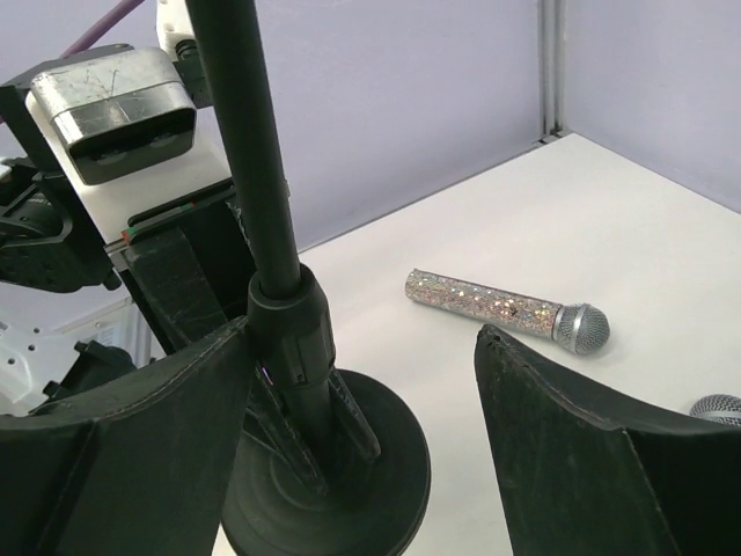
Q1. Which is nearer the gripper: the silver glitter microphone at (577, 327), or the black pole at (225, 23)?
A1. black pole

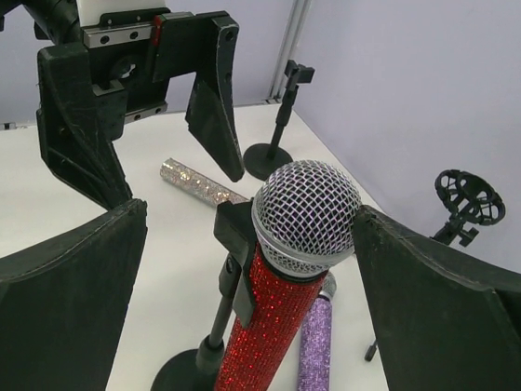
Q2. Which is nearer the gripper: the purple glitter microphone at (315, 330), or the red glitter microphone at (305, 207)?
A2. red glitter microphone

